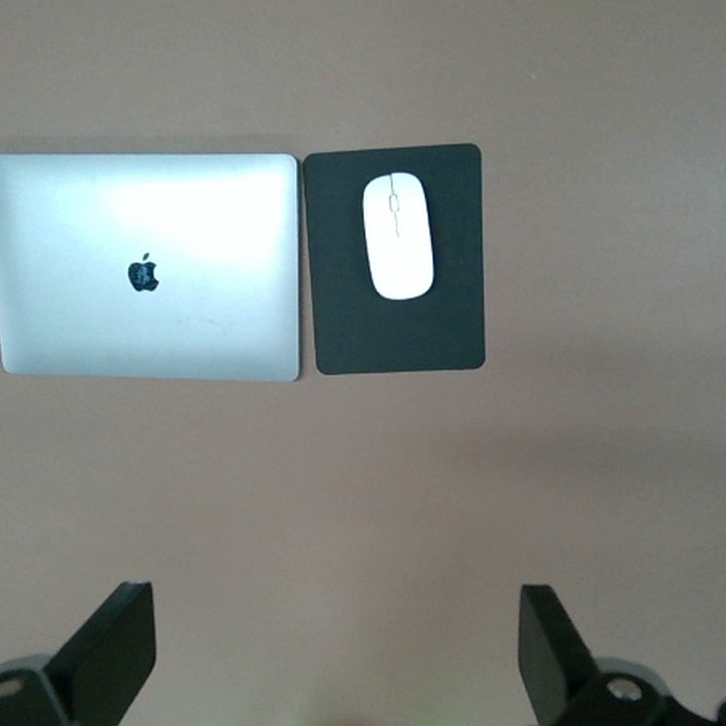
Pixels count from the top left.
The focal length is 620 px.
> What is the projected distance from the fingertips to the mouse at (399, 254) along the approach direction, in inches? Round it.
17
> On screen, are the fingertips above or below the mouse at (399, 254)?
below
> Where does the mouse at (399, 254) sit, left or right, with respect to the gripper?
right
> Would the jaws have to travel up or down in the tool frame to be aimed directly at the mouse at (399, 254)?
up
